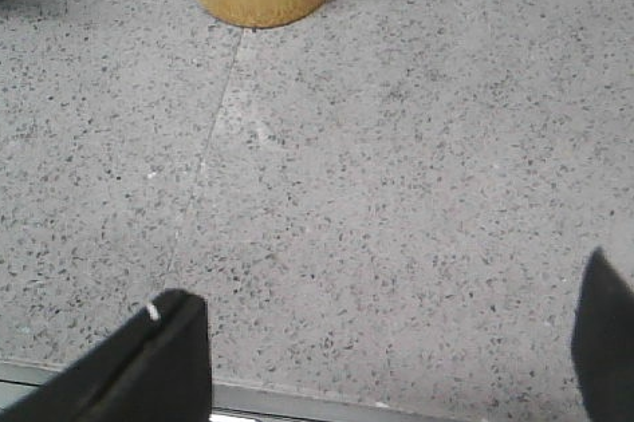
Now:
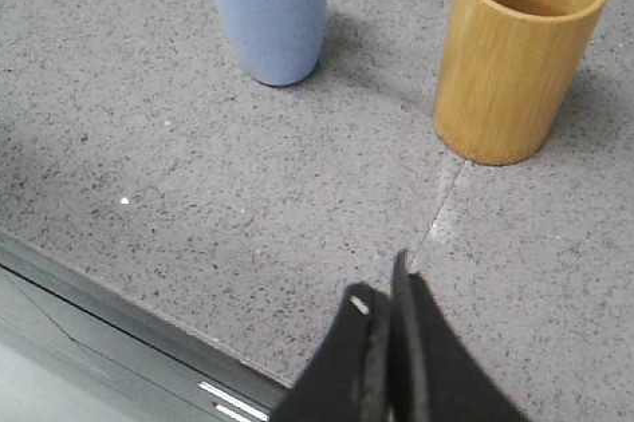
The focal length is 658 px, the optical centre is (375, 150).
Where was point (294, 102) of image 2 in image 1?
[2, 17]
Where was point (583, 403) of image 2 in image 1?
[442, 264]
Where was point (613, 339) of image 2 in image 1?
[461, 180]
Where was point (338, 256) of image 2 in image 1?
[100, 189]
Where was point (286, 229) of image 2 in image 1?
[21, 177]
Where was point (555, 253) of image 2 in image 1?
[374, 104]
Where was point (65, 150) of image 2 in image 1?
out of view
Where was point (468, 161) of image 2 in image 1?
[247, 28]
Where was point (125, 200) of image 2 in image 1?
out of view
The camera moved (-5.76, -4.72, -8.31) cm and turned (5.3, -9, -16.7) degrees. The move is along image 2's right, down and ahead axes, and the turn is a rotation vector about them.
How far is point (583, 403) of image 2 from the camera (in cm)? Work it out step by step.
Same point in image 1: (442, 264)
Lens distortion: small
Corrected for the turn = (442, 264) rotated by (-5.3, 9, 16.7) degrees = (503, 362)
Shift in x = 503 - 583 = -80 px
Pixels from centre = 503 - 375 = 128 px
Depth = (focal length · move right - pixels from centre · move ahead) / shift = (658 · (-5.76) - 128 · (-8.31)) / (-80) = (-3790.08 - (-1063.68)) / (-80) = -2726.4 / (-80) = 34.1 cm
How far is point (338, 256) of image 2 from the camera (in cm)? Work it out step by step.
Same point in image 1: (100, 189)
Lens distortion: small
Corrected for the turn = (100, 189) rotated by (-5.3, 9, 16.7) degrees = (204, 184)
Shift in x = 204 - 338 = -134 px
Pixels from centre = 204 - 375 = -171 px
Depth = (focal length · move right - pixels from centre · move ahead) / shift = (658 · (-5.76) - (-171) · (-8.31)) / (-134) = (-3790.08 - 1421.01) / (-134) = -5211.09 / (-134) = 38.9 cm
